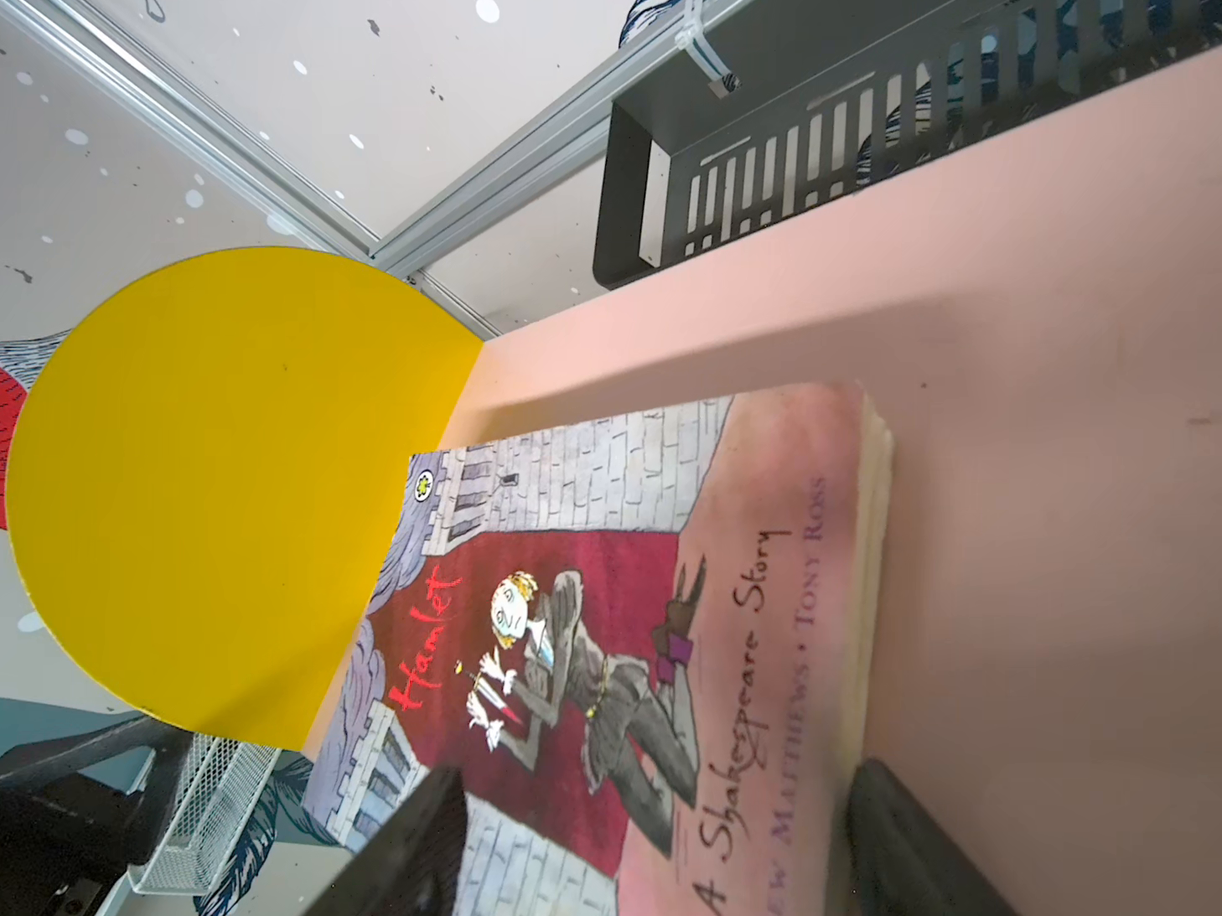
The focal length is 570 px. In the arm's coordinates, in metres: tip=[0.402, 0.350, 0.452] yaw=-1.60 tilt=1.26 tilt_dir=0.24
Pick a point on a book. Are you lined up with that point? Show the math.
Book: pixel (613, 645)
Spot straight below the gripper: (723, 811)
Error right in the image ≈ -0.027 m
Error up in the image ≈ 0.037 m
Image right, in the arm's axes = (cos(yaw), sin(yaw)) = (cos(-1.60), sin(-1.60)) = (-0.029, -1.000)
Image up, in the arm's axes = (-sin(yaw), cos(yaw)) = (1.000, -0.029)
Move = error right × image right + error up × image up = -0.027 × (-0.029, -1.000) + 0.037 × (1.000, -0.029) = (0.038, 0.026) m
New position = tip + move = (0.402, 0.350) + (0.038, 0.026) = (0.440, 0.376) m
Length of the move = √(0.038² + 0.026²) = 0.046 m
Lined up (within 0.02 m)? 0.046 ≥ 0.02, so no
